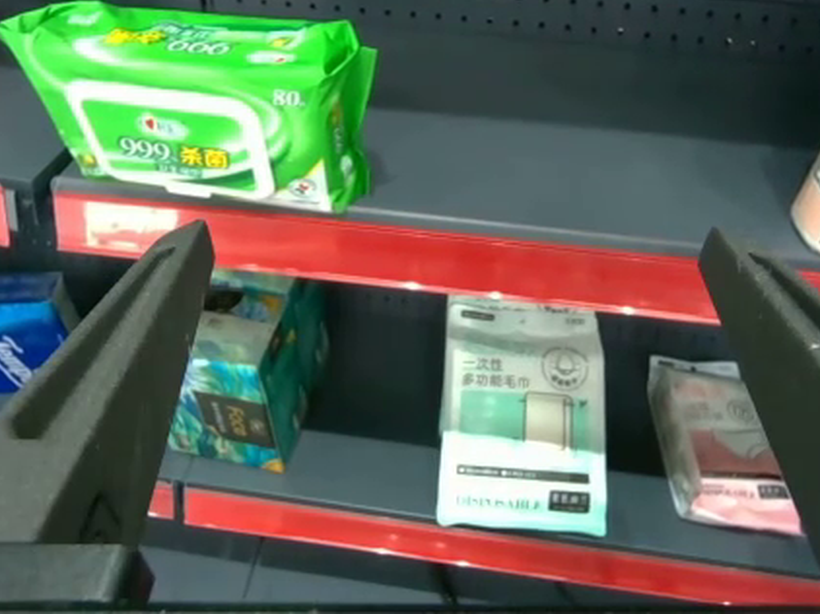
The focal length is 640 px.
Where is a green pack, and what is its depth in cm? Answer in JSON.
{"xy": [205, 102], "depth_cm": 32.0}
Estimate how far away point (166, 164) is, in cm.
35.4
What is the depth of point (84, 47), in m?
0.322
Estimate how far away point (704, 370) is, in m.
0.750
